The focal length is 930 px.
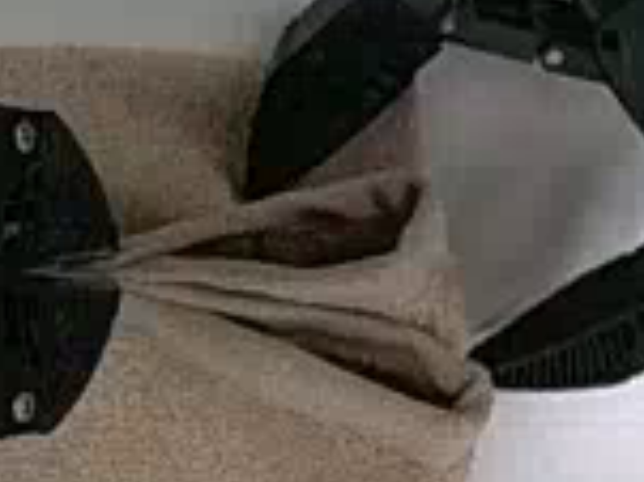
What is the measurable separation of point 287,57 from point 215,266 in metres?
0.059

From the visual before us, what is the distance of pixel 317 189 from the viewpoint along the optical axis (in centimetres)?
26.4

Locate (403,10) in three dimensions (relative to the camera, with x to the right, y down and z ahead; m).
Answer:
(0.019, -0.053, 0.215)

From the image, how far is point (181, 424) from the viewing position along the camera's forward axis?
0.282m

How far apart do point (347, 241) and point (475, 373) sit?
0.057 m

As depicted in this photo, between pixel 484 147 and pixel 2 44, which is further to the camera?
pixel 484 147

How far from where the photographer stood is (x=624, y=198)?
308 mm

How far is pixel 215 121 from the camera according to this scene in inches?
10.47

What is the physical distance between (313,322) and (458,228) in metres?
0.065

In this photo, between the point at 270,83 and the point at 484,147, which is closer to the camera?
the point at 270,83

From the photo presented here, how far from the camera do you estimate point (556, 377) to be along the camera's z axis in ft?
0.909

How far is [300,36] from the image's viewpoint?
0.797 ft

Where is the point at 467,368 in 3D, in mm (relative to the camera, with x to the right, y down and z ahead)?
(45, 39, 279)

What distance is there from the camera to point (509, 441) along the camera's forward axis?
1.095 ft

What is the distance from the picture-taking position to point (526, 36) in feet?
0.715

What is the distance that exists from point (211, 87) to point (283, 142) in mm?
26

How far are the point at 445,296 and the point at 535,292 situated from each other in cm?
5.7

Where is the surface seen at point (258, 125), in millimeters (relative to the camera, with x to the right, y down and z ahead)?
(-17, -32, 262)

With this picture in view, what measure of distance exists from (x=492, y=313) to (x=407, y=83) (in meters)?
0.109

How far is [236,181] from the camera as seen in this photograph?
27.0 centimetres
